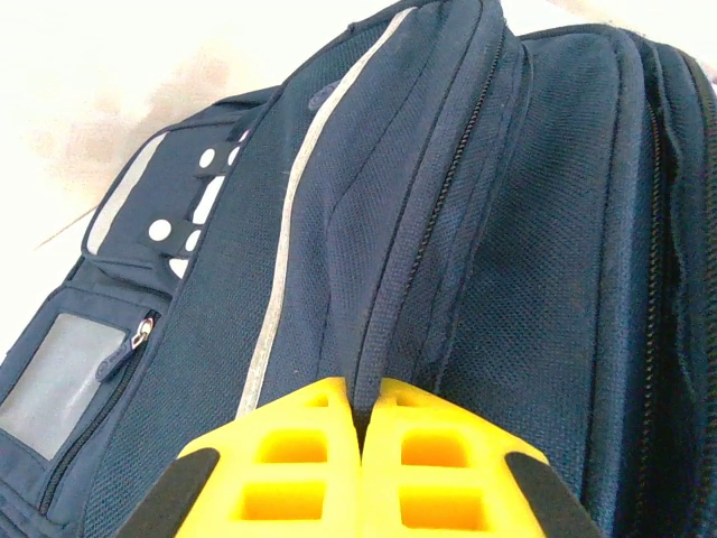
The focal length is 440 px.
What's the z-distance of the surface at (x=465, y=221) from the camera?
9.7 cm
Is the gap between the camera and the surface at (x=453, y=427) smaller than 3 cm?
no
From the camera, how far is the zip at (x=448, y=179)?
9.6 cm
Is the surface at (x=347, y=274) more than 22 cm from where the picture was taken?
no
